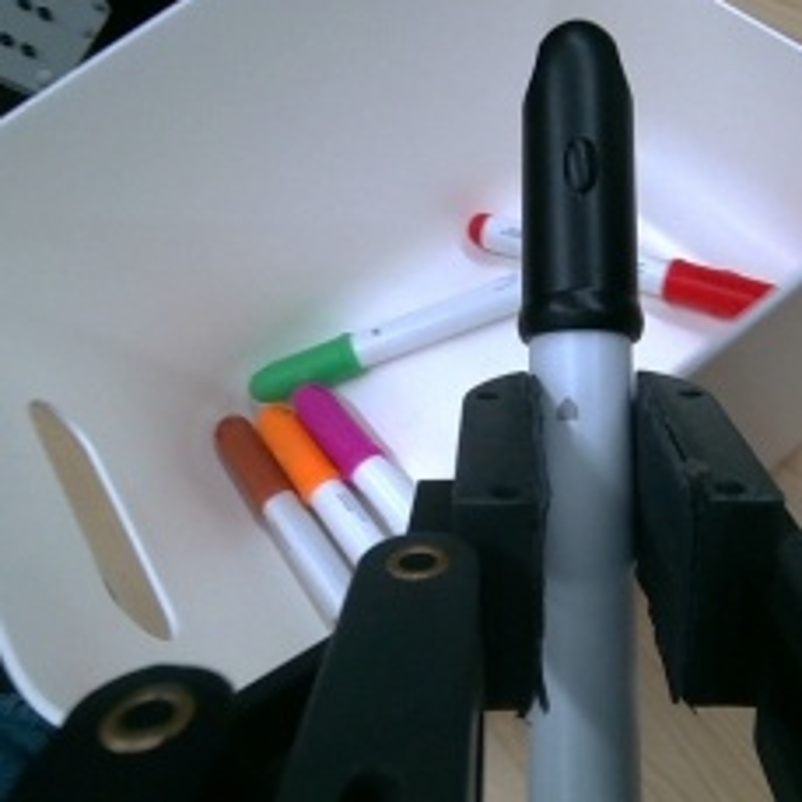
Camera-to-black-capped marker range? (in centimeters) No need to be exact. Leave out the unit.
10
